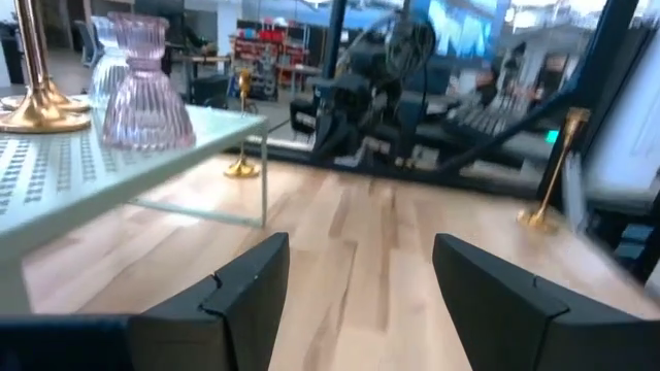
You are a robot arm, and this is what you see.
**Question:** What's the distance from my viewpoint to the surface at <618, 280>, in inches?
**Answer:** Close to 17.6 inches.

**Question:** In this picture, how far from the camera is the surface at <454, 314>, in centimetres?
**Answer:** Roughly 9.3 centimetres from the viewpoint.

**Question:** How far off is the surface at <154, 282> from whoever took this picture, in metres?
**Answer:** Approximately 0.335 metres.

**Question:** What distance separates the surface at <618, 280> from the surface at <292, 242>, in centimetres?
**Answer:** Just about 44.2 centimetres.

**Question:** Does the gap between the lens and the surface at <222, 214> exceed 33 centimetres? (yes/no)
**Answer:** yes

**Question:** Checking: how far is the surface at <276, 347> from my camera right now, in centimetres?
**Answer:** 28.1 centimetres, roughly.

